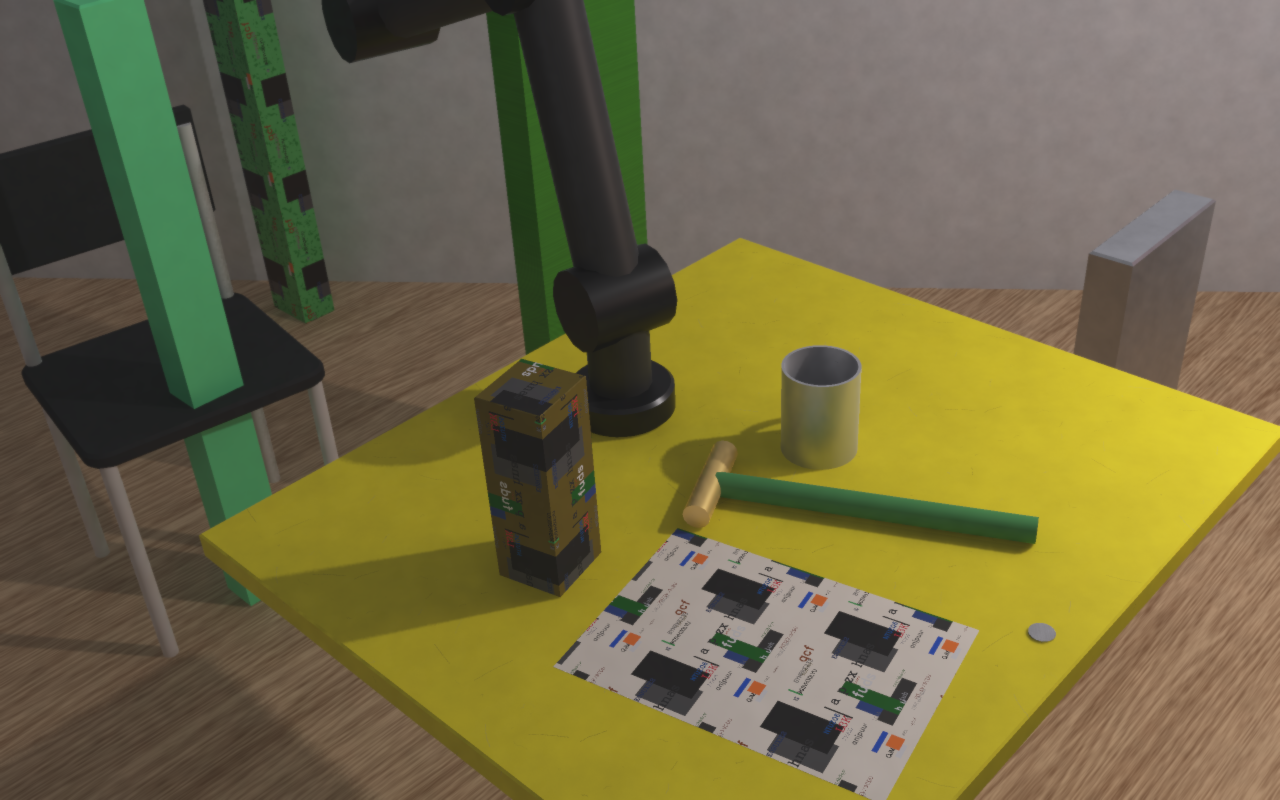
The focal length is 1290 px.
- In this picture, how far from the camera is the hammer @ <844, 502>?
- ~48.3in
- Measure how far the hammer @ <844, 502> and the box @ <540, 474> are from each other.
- ~12.2in
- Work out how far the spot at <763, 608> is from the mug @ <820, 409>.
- ~8.9in
